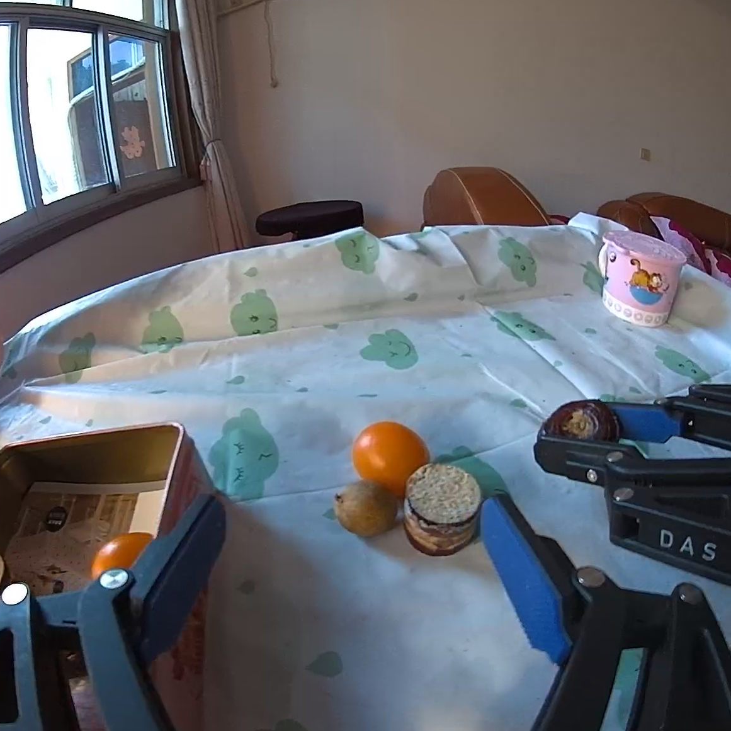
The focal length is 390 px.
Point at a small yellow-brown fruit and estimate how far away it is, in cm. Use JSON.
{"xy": [364, 507], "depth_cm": 16.1}
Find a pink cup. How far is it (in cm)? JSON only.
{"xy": [641, 268], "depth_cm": 28.9}
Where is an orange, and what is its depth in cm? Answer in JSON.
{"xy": [389, 450], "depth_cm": 17.9}
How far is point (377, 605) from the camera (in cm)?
14.2
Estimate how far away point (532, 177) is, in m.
1.953
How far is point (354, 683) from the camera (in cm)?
11.4
